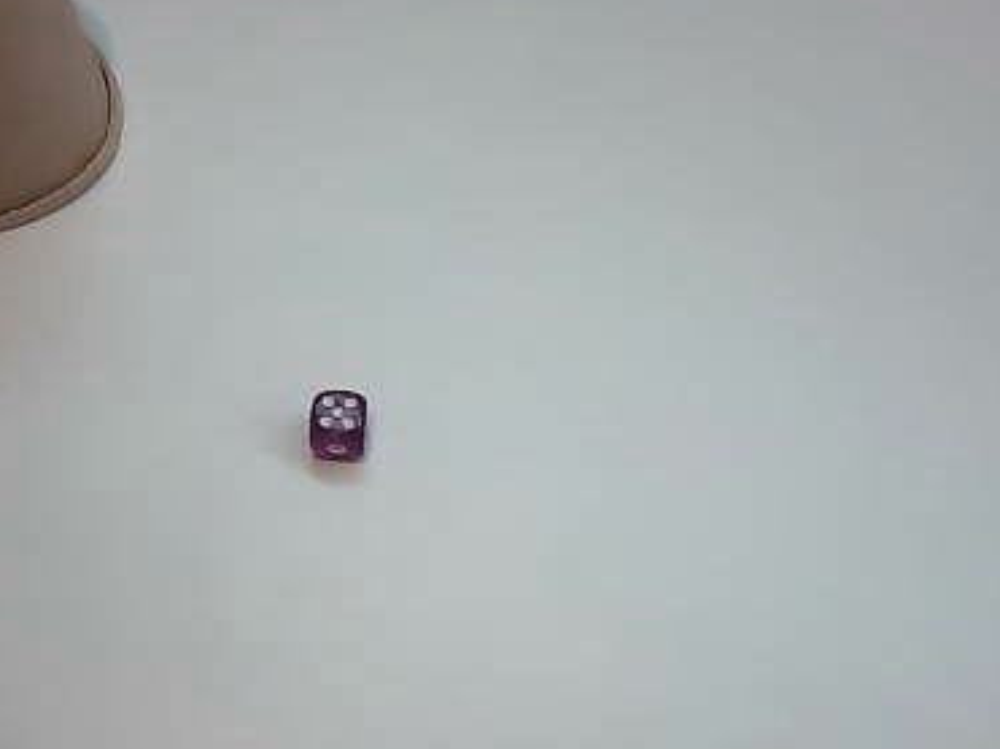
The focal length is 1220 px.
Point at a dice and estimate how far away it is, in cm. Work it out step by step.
Position in the image: (338, 410)
Opposite edges: (338, 389), (338, 462)
Span in pixels = 462 - 389 = 73 px
Physical span ~ 1.6 cm
Distance from the camera = focal length * physical span / span in pixels = 1220 * 1.6 / 73 = 26.7 cm
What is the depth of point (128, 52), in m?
0.316
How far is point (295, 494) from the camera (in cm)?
26.7
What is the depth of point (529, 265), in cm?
29.5
